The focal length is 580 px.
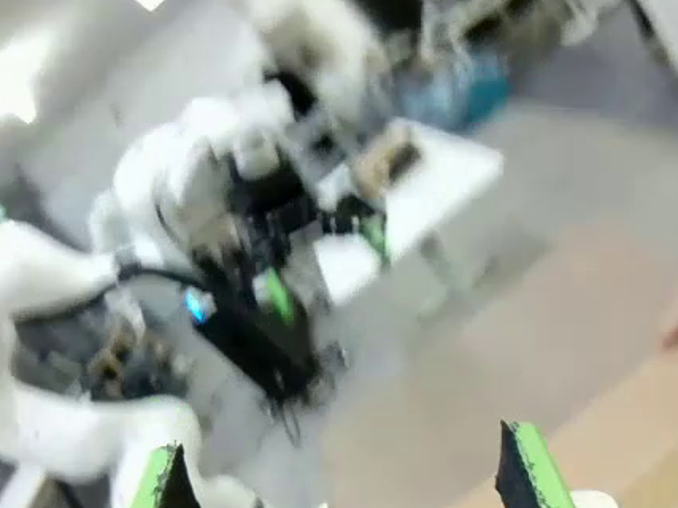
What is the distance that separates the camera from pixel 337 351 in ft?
9.909

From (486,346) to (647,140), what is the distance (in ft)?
7.381

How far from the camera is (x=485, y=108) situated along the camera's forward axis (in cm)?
400.1

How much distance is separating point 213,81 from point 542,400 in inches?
188.38

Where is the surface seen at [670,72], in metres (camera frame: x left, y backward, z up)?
(-1.910, -2.873, 1.090)

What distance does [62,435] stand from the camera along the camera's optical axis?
0.756m

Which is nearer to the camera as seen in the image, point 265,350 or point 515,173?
point 265,350

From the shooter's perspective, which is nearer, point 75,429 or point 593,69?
point 75,429

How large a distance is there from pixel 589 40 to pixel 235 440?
3832 millimetres

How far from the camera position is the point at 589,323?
0.724m

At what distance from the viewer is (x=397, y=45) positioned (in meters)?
4.852

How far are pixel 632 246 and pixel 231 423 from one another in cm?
283.7

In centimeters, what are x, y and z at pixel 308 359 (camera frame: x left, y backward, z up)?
(15.2, -290.9, -53.4)

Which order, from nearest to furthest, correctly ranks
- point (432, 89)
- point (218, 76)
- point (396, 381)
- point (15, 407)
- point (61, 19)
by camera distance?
point (15, 407) < point (396, 381) < point (61, 19) < point (432, 89) < point (218, 76)

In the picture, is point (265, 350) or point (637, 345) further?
point (265, 350)

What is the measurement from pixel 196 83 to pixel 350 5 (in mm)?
1540

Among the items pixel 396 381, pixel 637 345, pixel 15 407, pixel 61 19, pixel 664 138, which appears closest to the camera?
pixel 637 345

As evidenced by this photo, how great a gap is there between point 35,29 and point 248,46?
7.323 feet

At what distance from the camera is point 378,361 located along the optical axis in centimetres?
268.8

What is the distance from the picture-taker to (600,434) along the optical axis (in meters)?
0.458

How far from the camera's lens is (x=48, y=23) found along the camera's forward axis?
3.010 metres

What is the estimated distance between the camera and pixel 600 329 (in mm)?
701

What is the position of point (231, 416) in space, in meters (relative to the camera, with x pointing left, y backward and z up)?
(0.632, -3.263, -0.947)
